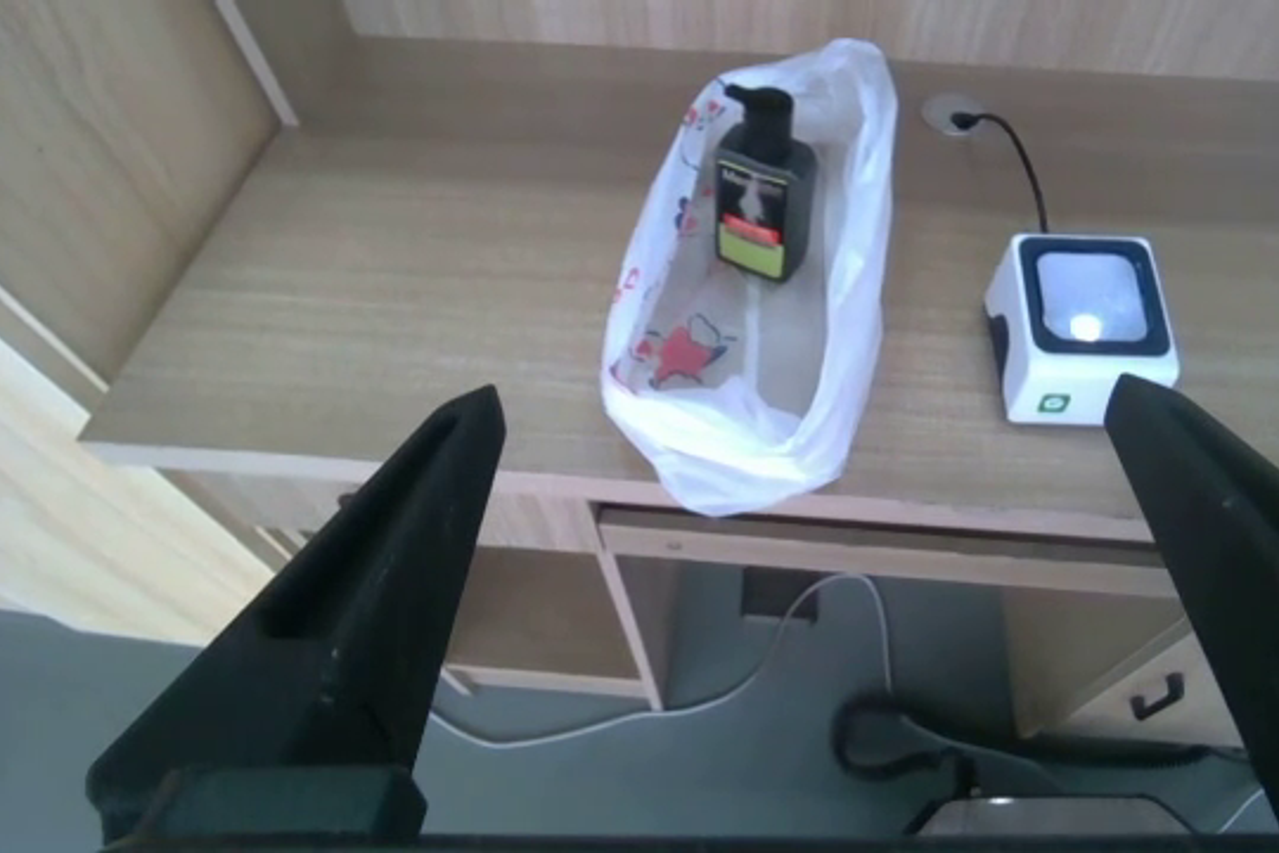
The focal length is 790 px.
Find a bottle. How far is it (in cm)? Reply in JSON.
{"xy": [763, 162], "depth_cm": 49.8}
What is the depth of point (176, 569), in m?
0.828
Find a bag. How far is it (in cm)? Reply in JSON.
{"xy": [737, 351], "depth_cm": 53.5}
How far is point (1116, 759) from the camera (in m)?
1.066
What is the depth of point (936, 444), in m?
0.500
